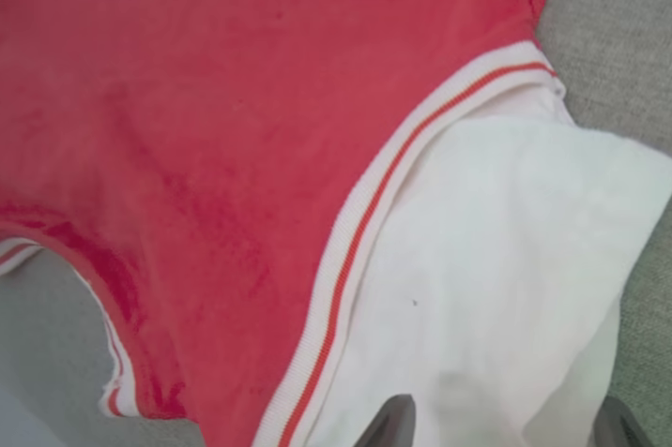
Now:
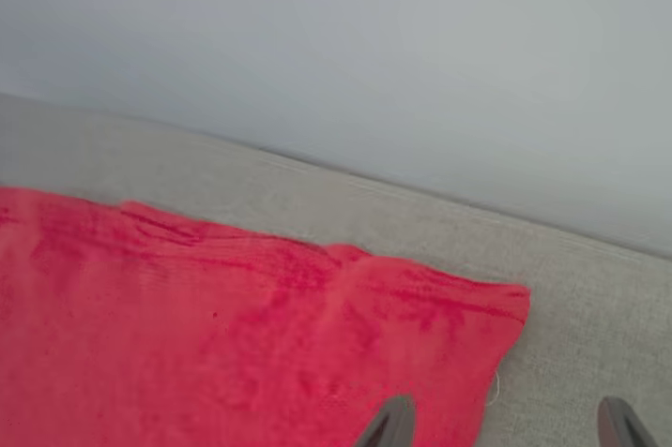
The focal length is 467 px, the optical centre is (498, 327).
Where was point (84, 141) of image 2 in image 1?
out of view
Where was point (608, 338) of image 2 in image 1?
out of view
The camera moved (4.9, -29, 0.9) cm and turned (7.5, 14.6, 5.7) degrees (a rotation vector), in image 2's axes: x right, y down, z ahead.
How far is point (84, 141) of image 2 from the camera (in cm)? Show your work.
Match in image 1: out of view, so can't triangulate
Depth ≈ 28.1 cm
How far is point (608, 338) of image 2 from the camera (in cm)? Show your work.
Match in image 1: out of view, so can't triangulate
Depth ≈ 21.8 cm
